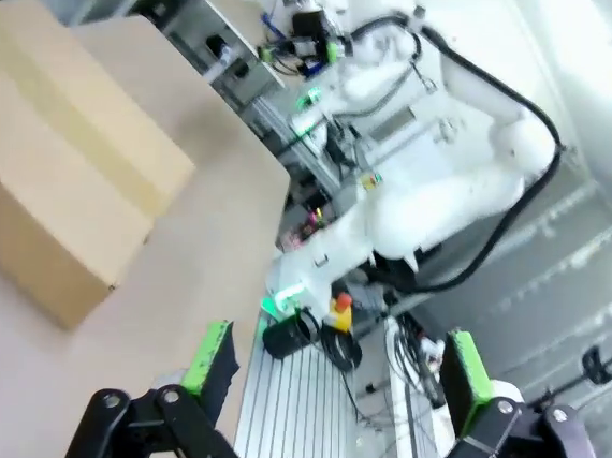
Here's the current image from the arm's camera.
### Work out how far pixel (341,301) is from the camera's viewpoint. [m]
1.016 m

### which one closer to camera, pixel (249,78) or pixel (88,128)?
Pixel (88,128)

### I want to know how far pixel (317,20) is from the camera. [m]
0.573 m

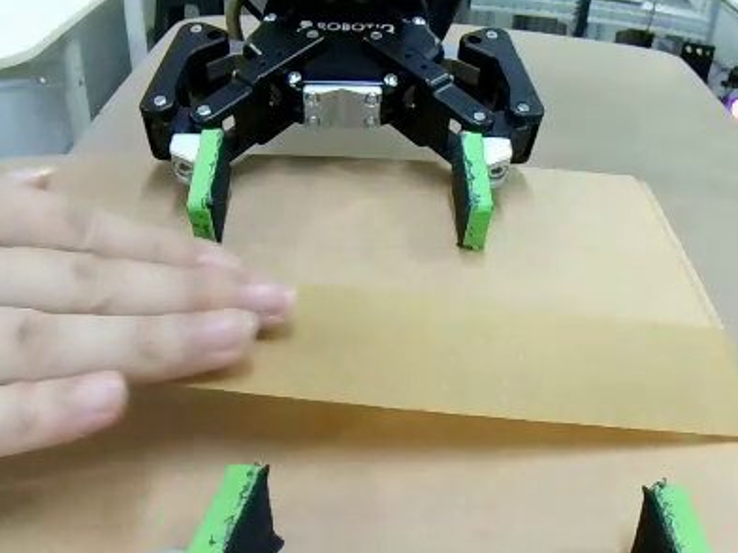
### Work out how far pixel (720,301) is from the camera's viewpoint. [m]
0.383 m

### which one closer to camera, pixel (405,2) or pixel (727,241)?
Pixel (405,2)

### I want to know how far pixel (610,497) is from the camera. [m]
0.149 m

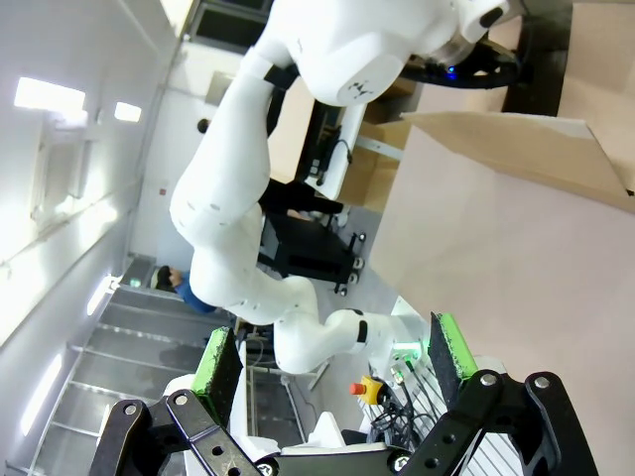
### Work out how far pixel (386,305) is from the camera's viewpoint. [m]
2.412 m

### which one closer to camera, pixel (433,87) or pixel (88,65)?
Pixel (433,87)

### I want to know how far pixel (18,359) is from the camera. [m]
1.882 m

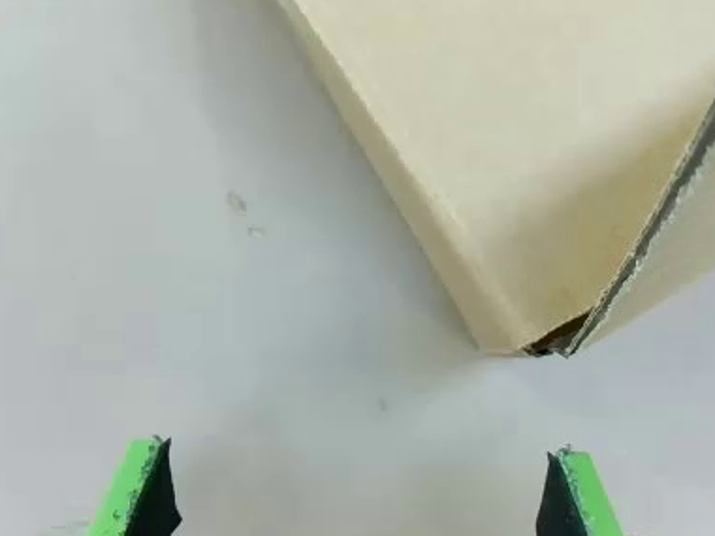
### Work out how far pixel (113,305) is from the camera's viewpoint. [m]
0.254 m

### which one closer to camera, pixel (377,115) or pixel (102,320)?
Pixel (377,115)

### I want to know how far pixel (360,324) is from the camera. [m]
0.245 m

